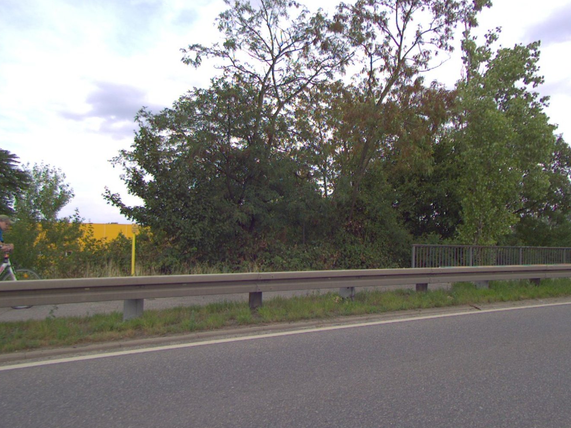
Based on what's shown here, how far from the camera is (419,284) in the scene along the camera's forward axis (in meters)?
9.04

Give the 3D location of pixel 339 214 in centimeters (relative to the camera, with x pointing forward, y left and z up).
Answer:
(1422, -176, -1)

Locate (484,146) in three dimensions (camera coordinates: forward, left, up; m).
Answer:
(14.91, -6.71, 2.19)

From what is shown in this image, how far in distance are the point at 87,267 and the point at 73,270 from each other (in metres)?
0.32

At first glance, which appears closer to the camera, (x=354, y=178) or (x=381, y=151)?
(x=354, y=178)

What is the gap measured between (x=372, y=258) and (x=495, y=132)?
593 centimetres

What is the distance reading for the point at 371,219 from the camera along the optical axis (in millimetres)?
14524

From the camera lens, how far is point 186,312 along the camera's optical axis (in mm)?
6690

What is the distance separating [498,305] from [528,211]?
60.5 ft

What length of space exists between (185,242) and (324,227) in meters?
4.83

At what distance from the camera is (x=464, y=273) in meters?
9.45

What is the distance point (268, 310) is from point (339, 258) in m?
6.87

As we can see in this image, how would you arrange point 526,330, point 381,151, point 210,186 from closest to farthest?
point 526,330
point 210,186
point 381,151

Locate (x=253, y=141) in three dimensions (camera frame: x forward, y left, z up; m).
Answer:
(12.41, 0.97, 2.03)

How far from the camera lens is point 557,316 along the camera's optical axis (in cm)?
793

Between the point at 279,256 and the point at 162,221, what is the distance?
343cm

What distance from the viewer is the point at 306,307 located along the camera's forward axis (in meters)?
7.12

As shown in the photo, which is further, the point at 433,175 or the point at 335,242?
the point at 433,175

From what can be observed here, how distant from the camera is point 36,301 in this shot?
500 centimetres

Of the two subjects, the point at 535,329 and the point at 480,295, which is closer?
the point at 535,329

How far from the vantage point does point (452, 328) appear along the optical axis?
673 centimetres

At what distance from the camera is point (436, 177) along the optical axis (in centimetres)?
2114

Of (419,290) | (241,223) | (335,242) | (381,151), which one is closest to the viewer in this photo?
(419,290)
